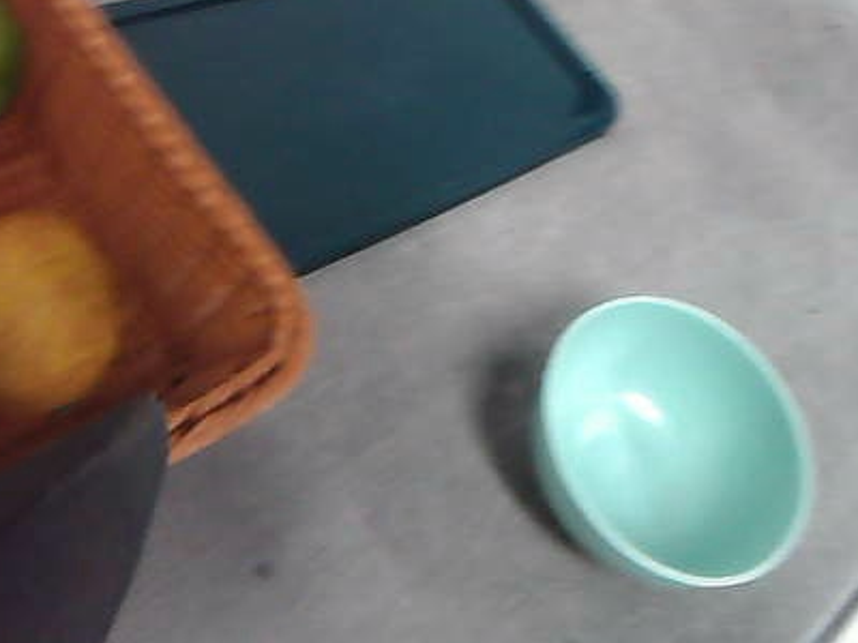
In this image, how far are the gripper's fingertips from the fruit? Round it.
Around 26 cm

